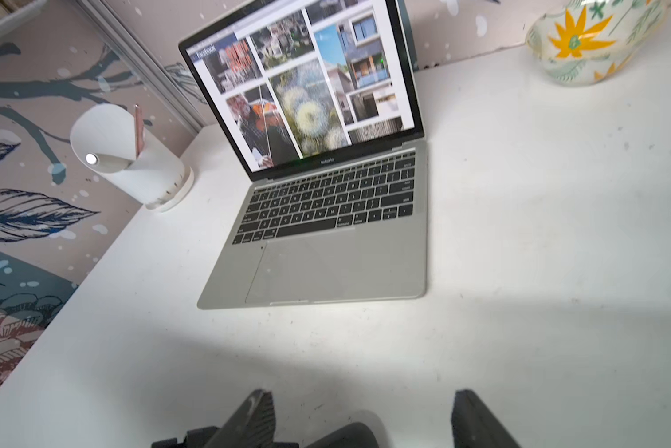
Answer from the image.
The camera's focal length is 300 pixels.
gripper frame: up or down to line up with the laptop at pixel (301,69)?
up

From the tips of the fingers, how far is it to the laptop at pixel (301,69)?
0.398 m

